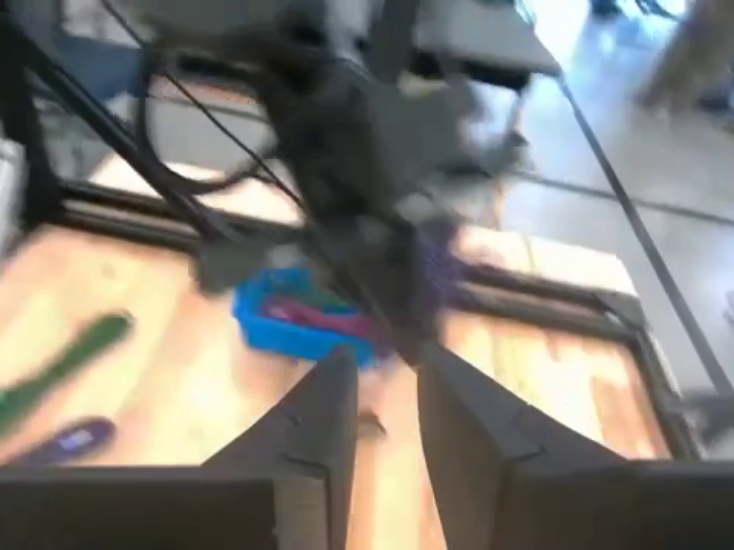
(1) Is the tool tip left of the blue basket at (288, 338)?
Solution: No
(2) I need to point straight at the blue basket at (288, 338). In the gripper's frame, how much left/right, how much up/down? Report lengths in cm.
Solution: 6.5 centimeters left, 16.7 centimeters down
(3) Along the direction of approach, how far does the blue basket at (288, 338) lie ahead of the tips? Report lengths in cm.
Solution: Approx. 33.4 centimeters
